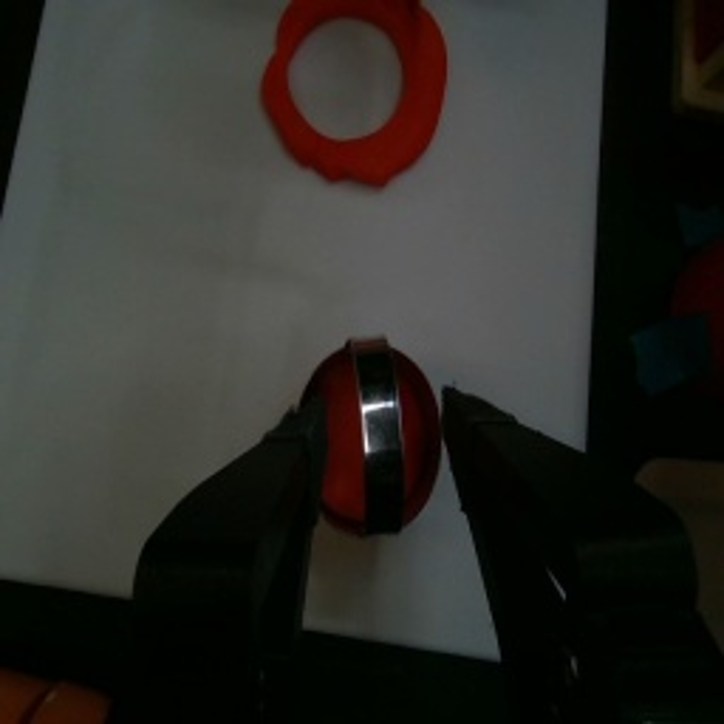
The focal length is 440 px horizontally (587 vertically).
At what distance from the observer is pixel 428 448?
6.26 inches

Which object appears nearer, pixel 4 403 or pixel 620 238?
pixel 4 403

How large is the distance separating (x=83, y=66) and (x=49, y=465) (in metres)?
0.137

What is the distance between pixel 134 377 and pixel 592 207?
228mm

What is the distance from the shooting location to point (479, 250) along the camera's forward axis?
215 millimetres

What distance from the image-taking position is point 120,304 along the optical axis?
0.196 metres

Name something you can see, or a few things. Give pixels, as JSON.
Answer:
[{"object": "red dough ring", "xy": [354, 83]}]

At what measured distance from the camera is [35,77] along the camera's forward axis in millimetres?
202

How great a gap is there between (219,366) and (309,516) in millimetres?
98

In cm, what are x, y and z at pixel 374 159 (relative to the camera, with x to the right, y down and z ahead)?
(0.6, -7.2, 20.9)

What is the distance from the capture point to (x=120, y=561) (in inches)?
7.32

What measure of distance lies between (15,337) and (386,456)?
17.1cm

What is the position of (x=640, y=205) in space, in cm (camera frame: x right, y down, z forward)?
(14.4, -6.1, 22.6)

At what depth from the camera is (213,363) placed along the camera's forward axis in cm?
19.8

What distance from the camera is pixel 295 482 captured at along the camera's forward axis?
100mm

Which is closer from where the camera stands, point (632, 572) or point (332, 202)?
point (632, 572)

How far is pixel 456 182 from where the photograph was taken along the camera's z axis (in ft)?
0.712

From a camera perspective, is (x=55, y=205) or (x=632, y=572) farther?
(x=55, y=205)
